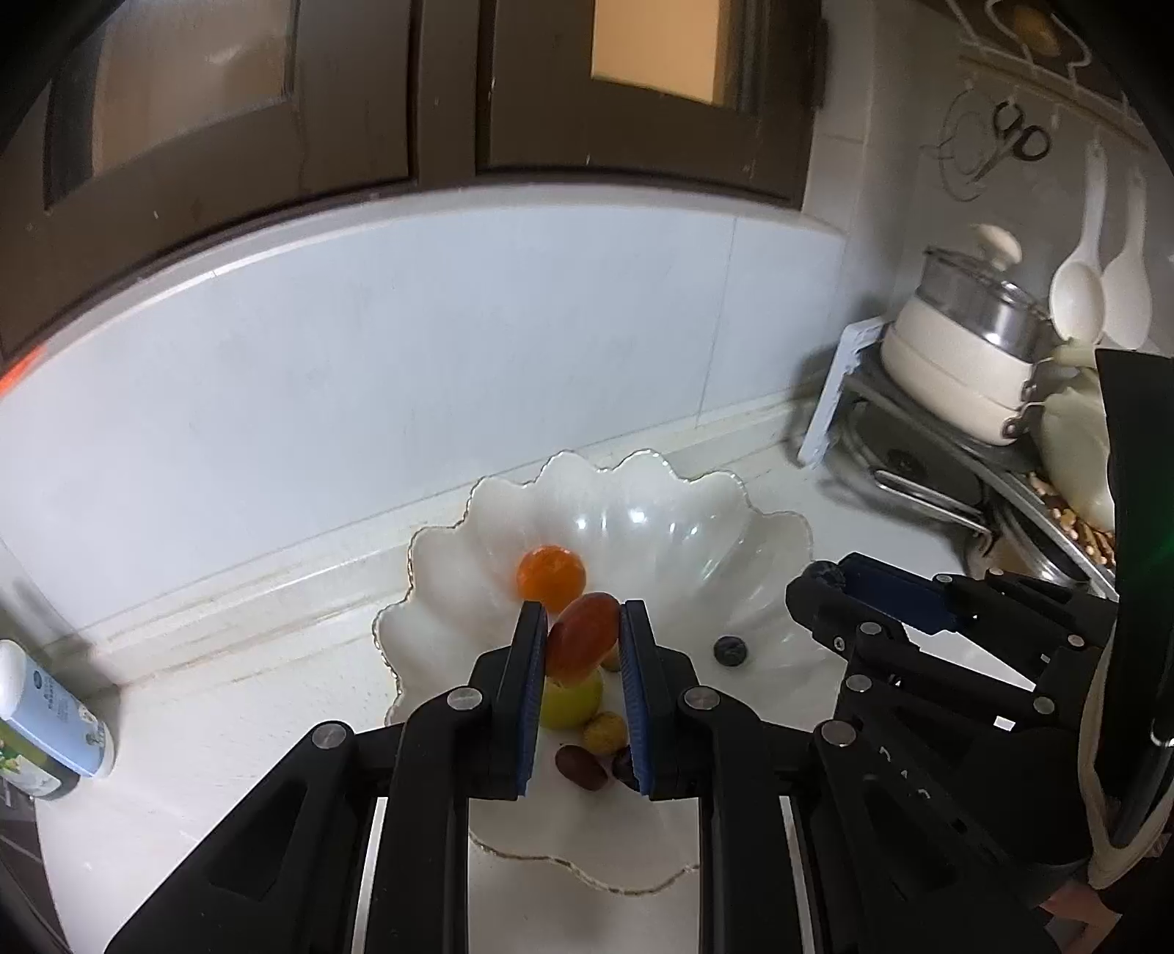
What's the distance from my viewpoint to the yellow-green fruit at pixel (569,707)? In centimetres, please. ~22 centimetres
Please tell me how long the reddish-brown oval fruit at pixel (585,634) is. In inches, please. ~1 inch
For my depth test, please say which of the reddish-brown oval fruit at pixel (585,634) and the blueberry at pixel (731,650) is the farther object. The blueberry
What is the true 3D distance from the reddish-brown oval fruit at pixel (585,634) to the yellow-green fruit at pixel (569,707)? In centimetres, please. ~13 centimetres
